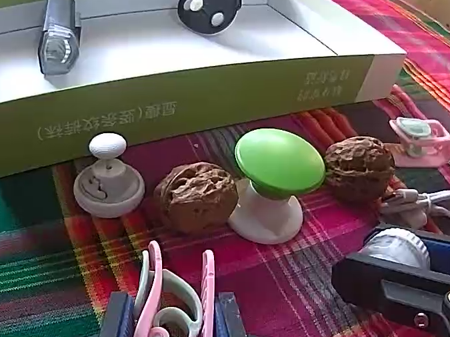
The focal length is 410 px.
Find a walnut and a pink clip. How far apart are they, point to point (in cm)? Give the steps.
Walnut: at (195, 195), depth ≈ 13.5 cm
Pink clip: at (424, 144), depth ≈ 18.4 cm
Gap in the image plane ≈ 12.8 cm
Depth gap = 18.4 − 13.5 = 4.9 cm
Total distance = √(gap in the image plane² + depth gap²) = √(12.8² + 4.9²) = 13.7 cm
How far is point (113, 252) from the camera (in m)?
0.144
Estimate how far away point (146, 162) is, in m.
0.175
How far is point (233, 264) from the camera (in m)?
0.145
